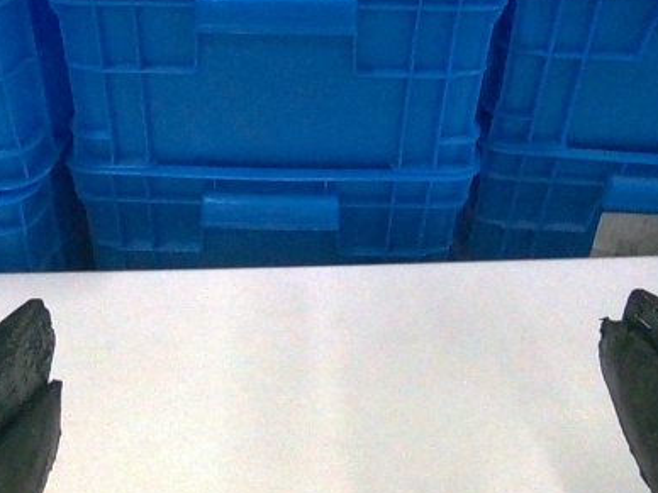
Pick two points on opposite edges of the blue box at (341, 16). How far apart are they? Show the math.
Actual span ≈ 28.9 cm
Endpoints: (60, 16), (497, 16)
Apparent span = 497 - 60 = 437 px
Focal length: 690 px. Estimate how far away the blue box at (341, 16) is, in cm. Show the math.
Depth = focal length · actual span / apparent span = 690 · 28.9 / 437 = 45.6 cm
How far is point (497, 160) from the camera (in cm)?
55.3
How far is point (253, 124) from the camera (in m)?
0.496
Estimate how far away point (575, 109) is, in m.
0.530
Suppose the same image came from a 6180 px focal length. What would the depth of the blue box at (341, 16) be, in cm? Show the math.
Depth = focal length · actual span / apparent span = 6180 · 28.9 / 437 = 408.7 cm
